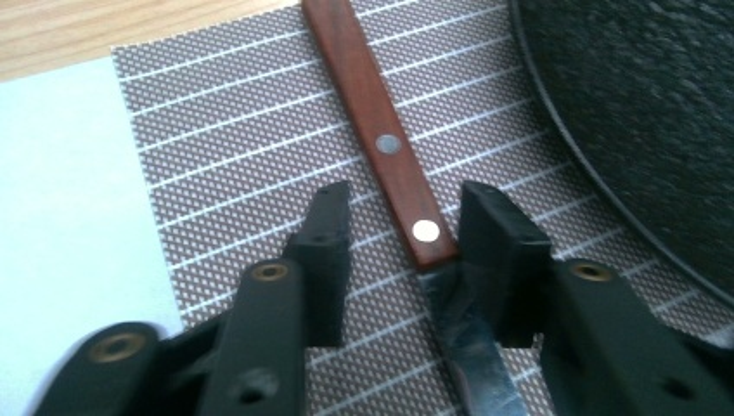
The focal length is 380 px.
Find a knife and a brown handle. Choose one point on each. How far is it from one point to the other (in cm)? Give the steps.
Knife: pixel (485, 387), depth ≈ 9.8 cm
Brown handle: pixel (366, 108), depth ≈ 11.3 cm
Difference in the image plane ≈ 8.3 cm
Depth difference = 11.3 - 9.8 = 1.5 cm
Distance = sqrt(difference in the image plane^2 + depth difference^2) = sqrt(8.3^2 + 1.5^2) = 8.4 cm
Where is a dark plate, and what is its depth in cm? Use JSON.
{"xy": [630, 59], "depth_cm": 12.1}
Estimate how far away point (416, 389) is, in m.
0.101
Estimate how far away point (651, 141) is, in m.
0.112
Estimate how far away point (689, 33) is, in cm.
12.8
